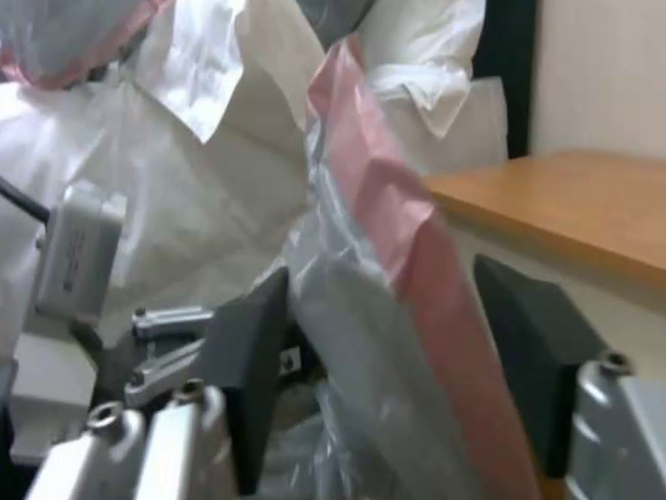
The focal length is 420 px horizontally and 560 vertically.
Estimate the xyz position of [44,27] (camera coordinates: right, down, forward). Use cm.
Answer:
(-30.0, -17.4, 44.2)

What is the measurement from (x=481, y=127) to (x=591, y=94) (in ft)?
0.569

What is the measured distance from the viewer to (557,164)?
22.78 inches

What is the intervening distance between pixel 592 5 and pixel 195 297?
2.165 feet

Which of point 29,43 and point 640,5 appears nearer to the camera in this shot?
point 29,43

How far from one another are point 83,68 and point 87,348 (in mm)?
343

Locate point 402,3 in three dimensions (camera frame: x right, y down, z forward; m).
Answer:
(0.113, -0.301, 0.672)

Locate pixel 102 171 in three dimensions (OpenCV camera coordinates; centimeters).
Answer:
(-24.0, -6.1, 44.1)

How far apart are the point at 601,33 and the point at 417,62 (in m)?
0.279

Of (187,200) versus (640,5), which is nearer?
(187,200)

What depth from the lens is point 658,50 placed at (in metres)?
0.546

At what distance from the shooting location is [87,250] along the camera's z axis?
0.665ft

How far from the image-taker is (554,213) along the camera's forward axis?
392mm

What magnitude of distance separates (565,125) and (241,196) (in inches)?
21.65

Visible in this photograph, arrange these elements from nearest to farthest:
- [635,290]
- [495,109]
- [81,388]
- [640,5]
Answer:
[81,388], [635,290], [640,5], [495,109]

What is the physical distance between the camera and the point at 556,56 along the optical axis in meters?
0.681

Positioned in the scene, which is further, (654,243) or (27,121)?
(27,121)

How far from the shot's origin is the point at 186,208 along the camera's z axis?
0.468 metres

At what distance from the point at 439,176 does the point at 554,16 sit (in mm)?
336

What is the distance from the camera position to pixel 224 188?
1.585 ft

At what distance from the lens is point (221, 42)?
1.305 feet

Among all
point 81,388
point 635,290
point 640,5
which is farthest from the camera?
point 640,5

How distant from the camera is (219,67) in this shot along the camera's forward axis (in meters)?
0.400
